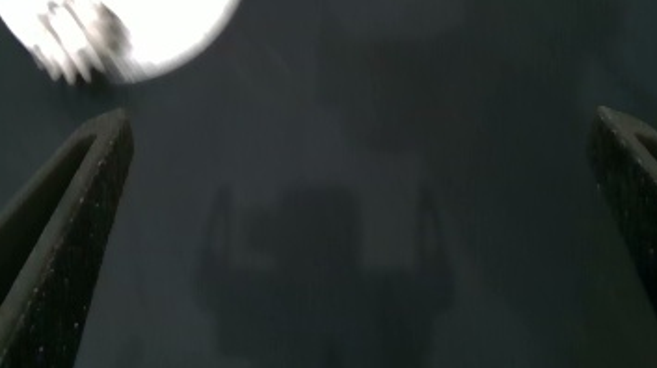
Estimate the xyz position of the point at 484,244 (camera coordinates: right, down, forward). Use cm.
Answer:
(7.9, 3.1, 31.3)

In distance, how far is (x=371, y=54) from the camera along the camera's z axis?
1.015 feet

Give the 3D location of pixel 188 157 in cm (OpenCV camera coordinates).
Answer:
(-7.2, -1.4, 30.8)

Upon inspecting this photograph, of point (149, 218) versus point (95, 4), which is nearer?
point (95, 4)

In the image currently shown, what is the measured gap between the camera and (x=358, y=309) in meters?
0.31

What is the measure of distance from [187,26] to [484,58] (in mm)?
153

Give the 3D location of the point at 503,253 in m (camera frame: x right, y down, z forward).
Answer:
(0.088, 0.035, 0.313)

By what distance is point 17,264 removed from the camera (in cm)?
8.7

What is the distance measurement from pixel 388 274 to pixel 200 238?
9.8 cm

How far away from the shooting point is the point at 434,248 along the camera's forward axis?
0.31m

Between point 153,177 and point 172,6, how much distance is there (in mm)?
88

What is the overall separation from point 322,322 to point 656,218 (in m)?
0.23

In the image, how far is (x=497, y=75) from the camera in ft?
1.02

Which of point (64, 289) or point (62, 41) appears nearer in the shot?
point (64, 289)

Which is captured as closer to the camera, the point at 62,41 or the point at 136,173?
the point at 62,41

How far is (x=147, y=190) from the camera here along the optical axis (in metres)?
0.31

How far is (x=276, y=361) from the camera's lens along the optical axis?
311 mm

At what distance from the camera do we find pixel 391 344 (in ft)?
1.03

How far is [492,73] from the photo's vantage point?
0.31 m

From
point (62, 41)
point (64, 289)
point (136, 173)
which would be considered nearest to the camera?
point (64, 289)

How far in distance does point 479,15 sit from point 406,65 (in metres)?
0.05

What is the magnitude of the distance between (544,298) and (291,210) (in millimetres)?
136

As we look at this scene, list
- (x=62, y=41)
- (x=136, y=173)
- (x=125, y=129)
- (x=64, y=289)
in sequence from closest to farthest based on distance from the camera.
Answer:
(x=64, y=289)
(x=125, y=129)
(x=62, y=41)
(x=136, y=173)
